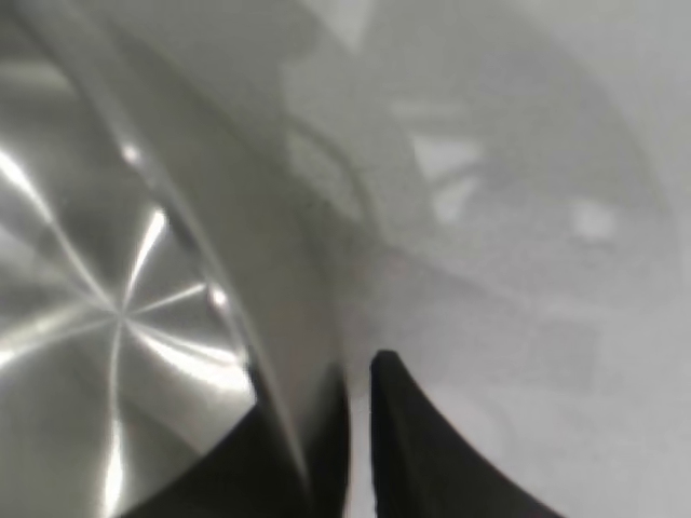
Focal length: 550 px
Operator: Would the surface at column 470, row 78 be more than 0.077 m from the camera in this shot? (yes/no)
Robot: yes
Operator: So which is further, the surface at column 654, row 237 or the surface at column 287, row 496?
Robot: the surface at column 654, row 237
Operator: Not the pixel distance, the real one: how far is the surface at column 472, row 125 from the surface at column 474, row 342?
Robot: 0.078 m
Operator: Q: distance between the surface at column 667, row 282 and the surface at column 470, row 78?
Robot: 0.092 m
